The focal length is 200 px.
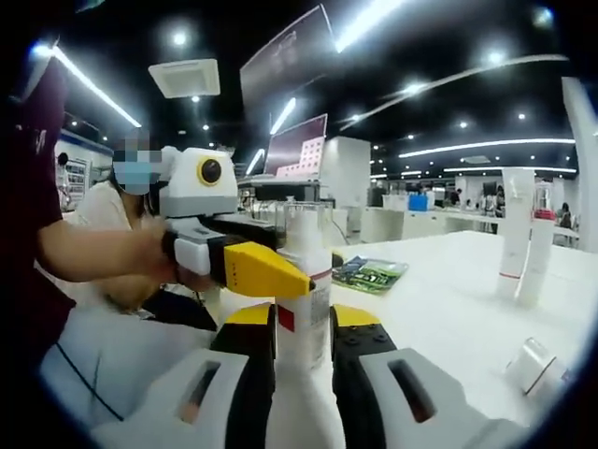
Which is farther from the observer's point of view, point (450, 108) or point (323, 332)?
point (450, 108)

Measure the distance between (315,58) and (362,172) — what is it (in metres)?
4.41

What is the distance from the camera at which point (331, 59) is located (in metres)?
0.47

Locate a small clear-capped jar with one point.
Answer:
(533, 363)

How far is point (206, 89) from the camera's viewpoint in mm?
2186

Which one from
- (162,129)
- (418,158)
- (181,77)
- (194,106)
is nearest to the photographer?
(181,77)

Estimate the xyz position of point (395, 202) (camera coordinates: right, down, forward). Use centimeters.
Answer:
(152.1, -27.9, 298.9)

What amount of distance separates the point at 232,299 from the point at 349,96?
3.72 m

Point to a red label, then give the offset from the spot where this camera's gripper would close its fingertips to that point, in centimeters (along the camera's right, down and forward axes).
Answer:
(287,319), offset (-2.0, 0.2, -2.5)

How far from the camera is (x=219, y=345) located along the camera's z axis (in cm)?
6.5

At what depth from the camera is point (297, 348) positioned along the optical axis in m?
0.10

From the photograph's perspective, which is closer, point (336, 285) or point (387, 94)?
point (336, 285)

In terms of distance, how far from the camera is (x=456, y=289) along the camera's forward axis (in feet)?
0.73

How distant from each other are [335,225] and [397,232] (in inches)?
75.04

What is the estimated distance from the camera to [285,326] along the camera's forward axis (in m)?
0.10

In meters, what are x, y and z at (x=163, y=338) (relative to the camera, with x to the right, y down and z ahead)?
(-0.134, 0.115, 0.129)

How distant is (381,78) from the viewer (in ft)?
7.42

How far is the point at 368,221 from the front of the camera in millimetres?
3562

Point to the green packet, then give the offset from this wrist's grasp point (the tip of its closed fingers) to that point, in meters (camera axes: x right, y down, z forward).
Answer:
(369, 273), offset (0.101, 0.036, 0.185)

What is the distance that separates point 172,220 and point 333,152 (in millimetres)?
4833
